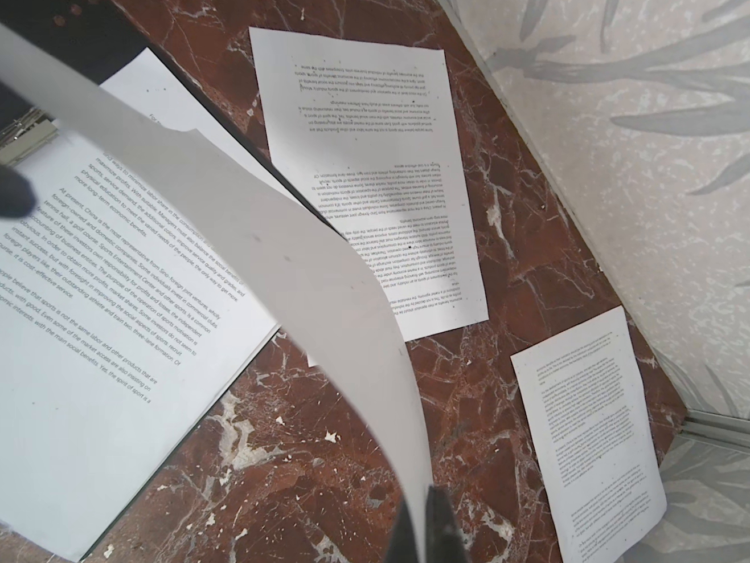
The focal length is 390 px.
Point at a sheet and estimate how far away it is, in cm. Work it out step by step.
Position in the image: (578, 376)
Edges: (566, 330), (622, 553)
Apparent size = √((622 - 566)² + (553 - 330)²) = 230 px
True size ≈ 29.6 cm
Distance = focal length · true size / apparent size = 390 · 29.6 / 230 = 50.2 cm
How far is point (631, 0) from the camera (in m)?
0.36
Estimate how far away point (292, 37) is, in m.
0.37
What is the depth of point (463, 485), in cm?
42.3
